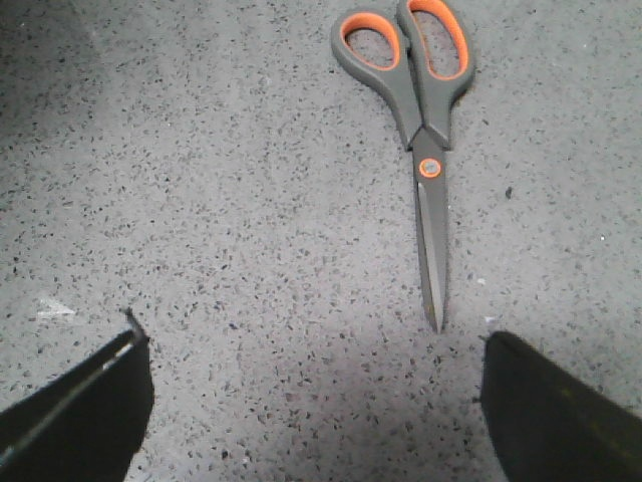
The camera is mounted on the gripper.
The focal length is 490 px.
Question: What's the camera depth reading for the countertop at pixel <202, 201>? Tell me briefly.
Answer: About 242 mm from the camera.

